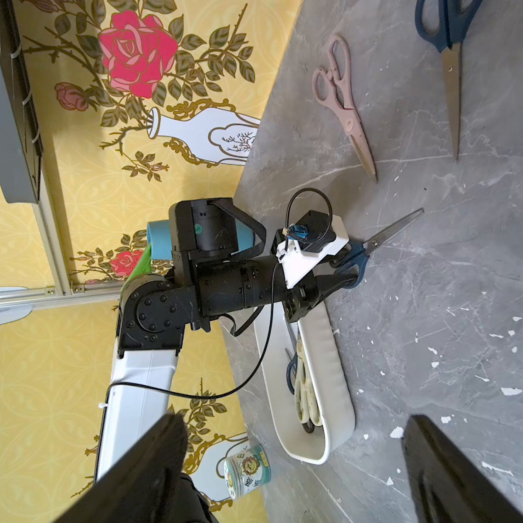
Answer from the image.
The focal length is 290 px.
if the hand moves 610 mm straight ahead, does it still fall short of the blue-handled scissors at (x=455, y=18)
No.
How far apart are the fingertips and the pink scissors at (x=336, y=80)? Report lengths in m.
0.430
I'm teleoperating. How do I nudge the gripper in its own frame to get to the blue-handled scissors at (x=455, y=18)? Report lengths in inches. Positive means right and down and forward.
+5.9, -6.1, +10.8
